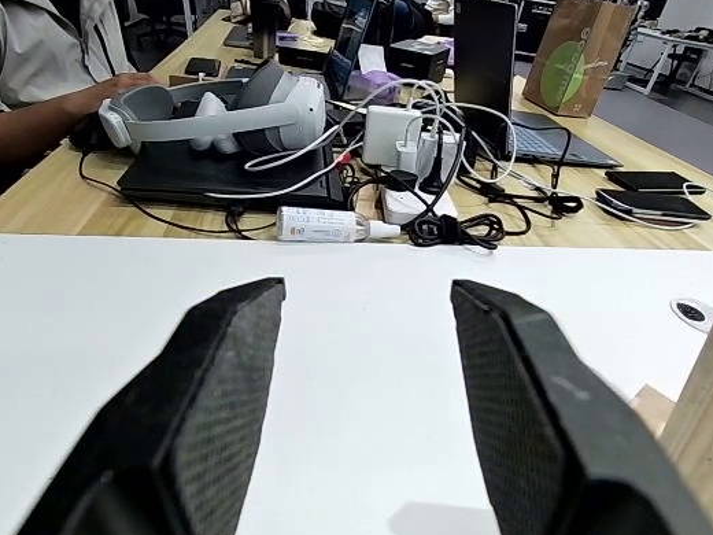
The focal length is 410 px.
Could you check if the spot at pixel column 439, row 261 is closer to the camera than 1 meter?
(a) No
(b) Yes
(b)
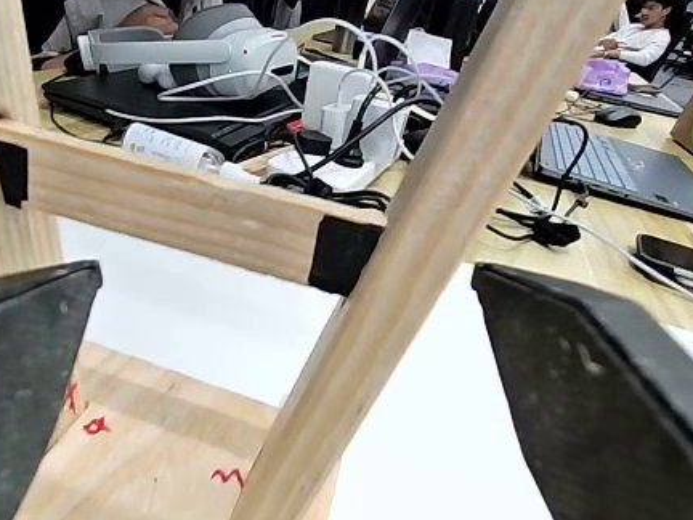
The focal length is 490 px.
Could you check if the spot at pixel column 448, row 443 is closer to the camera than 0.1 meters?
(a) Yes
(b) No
(b)
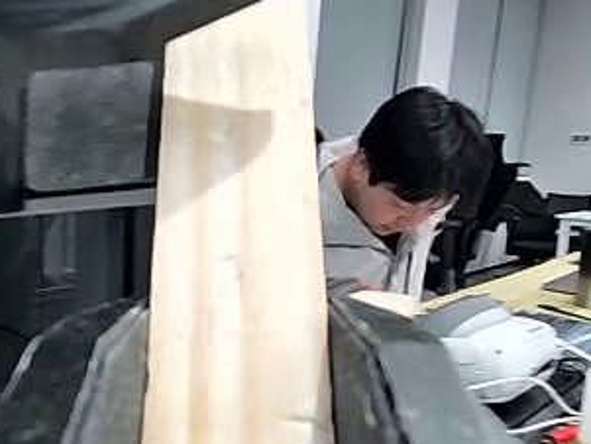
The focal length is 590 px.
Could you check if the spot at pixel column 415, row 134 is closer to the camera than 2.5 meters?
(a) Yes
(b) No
(a)
